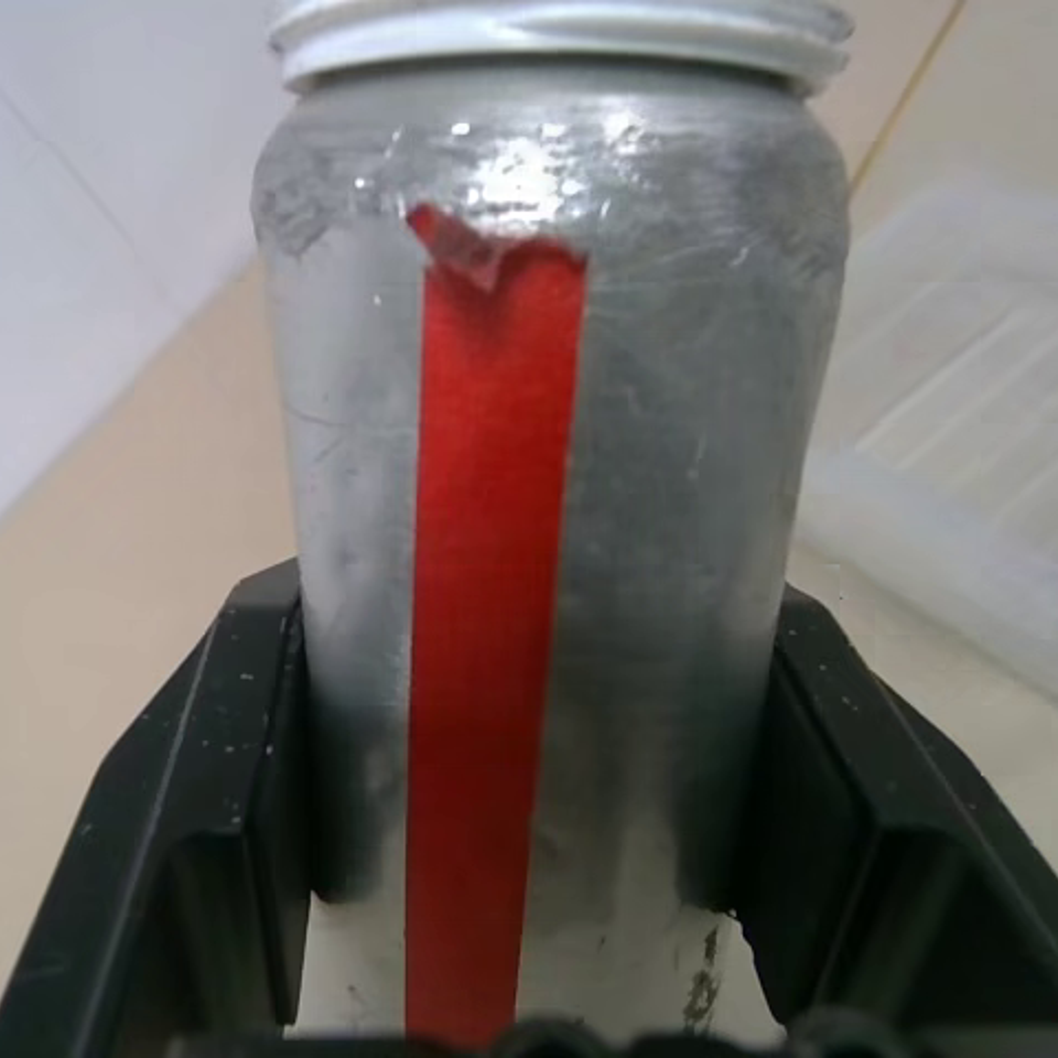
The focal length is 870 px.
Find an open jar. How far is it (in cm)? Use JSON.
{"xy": [547, 441], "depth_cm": 5.6}
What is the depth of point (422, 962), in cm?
7.2
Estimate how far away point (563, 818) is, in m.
0.065
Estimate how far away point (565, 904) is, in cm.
6.8
